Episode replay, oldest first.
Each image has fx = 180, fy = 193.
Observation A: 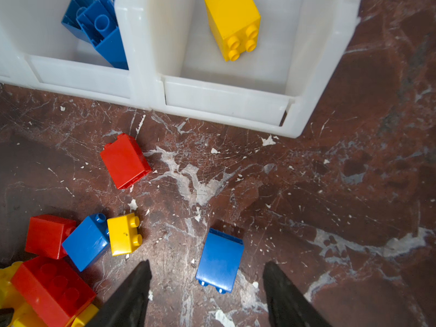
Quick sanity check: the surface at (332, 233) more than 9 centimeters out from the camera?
yep
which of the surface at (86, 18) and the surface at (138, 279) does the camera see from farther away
the surface at (86, 18)
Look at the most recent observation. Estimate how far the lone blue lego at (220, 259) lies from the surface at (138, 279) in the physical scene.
9.0 centimeters
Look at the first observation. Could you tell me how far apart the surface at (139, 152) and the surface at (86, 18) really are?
11.1 centimeters
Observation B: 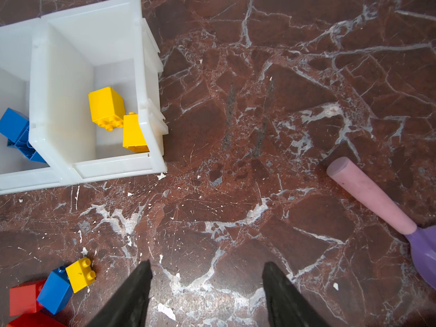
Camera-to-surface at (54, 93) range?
19.5 centimeters
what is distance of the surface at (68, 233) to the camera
24.3 centimeters
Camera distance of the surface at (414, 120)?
24.4 centimeters
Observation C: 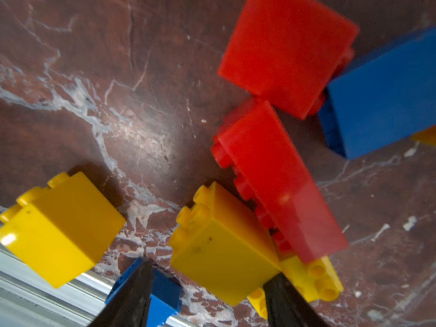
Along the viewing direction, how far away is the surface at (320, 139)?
9.4 centimeters
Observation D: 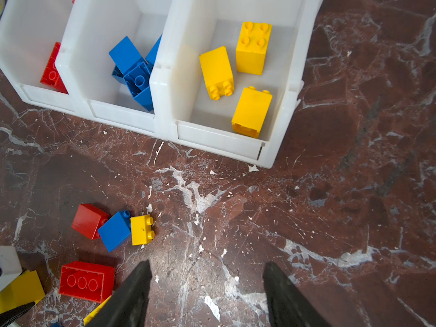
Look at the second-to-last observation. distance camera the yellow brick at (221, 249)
7.8 centimeters
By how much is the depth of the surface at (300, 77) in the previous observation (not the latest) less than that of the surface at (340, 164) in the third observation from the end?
14.0 centimeters
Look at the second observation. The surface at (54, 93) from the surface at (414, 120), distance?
42.6 centimeters
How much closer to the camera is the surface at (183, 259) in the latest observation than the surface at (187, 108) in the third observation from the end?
3.6 centimeters
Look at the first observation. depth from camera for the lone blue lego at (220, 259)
15.5 centimeters
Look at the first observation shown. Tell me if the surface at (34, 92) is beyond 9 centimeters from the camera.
yep
